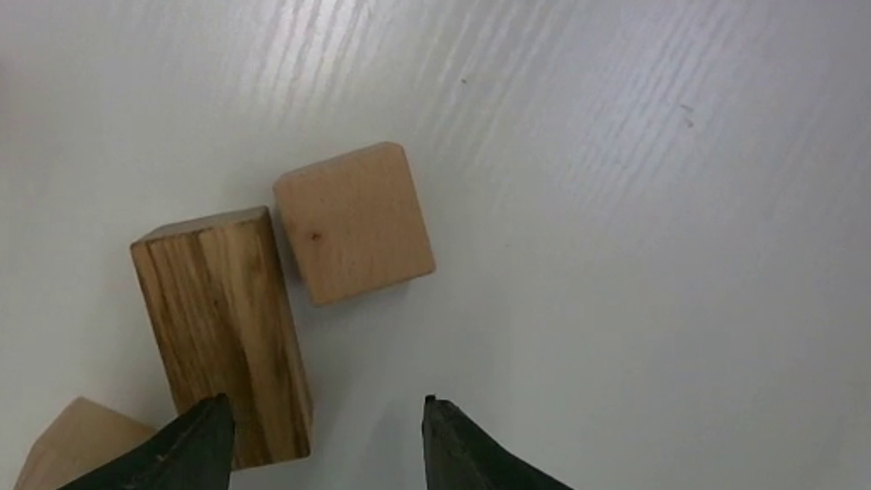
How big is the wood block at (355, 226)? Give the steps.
Real size ≈ 2.9 cm
Opposite edges: (335, 159), (374, 287)
Size in pixels = √((374 − 335)² + (287 − 159)²) = 134 px
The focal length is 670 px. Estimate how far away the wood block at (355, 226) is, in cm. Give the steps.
Depth = focal length × real size / size in pixels = 670 × 2.9 / 134 = 14.5 cm
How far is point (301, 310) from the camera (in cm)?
18.0
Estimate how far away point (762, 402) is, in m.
0.194
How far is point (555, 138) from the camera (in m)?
0.170
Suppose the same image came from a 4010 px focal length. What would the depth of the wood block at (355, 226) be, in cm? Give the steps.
Depth = focal length × real size / size in pixels = 4010 × 2.9 / 134 = 86.8 cm
